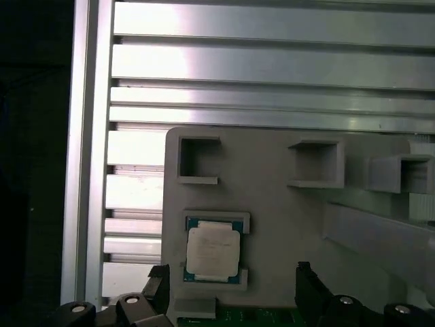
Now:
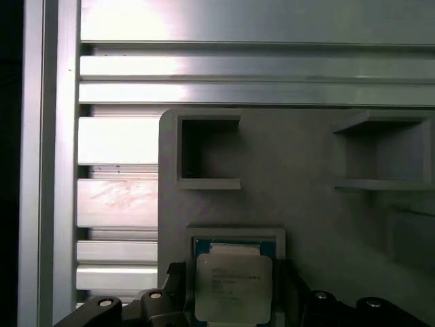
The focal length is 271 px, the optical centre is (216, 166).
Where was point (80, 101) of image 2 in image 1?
[110, 119]
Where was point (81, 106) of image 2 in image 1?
[111, 123]
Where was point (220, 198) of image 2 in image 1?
[207, 191]
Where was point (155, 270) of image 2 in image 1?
[159, 241]
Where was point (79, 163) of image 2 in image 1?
[107, 163]
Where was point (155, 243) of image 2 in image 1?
[159, 221]
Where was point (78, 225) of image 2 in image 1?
[106, 207]
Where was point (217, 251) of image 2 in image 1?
[202, 226]
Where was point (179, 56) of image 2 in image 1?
[181, 89]
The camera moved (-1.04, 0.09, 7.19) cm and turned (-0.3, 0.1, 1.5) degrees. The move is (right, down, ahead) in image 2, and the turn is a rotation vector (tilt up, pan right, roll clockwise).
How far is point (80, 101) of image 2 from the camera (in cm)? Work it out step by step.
Same point in image 1: (110, 119)
Lens distortion: small
Without the rotation = (110, 119) rotated by (0.3, -0.1, -1.5) degrees = (108, 120)
Disparity in x = 108 − 80 = 28 px
Pixels from centre = 108 − 216 = -108 px
Depth = (focal length × move right − pixels from centre × move ahead) / disparity = (271 × (-1.04) − (-108) × 7.19) / 28 = (-281.84 − (-776.52)) / 28 = 494.68 / 28 = 17.7 cm
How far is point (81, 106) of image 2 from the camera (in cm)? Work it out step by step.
Same point in image 1: (111, 123)
Lens distortion: small
Without the rotation = (111, 123) rotated by (0.3, -0.1, -1.5) degrees = (109, 124)
Disparity in x = 109 − 81 = 28 px
Pixels from centre = 109 − 216 = -107 px
Depth = (focal length × move right − pixels from centre × move ahead) / disparity = (271 × (-1.04) − (-107) × 7.19) / 28 = (-281.84 − (-769.33)) / 28 = 487.49 / 28 = 17.4 cm
